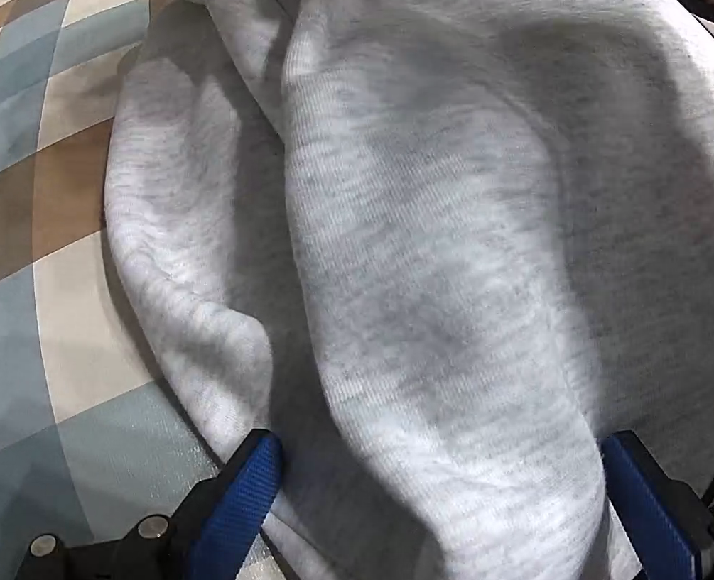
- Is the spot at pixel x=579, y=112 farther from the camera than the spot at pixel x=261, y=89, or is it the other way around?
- the spot at pixel x=261, y=89
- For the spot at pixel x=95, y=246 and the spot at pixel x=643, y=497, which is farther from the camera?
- the spot at pixel x=95, y=246
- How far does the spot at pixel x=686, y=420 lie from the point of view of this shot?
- 86 mm
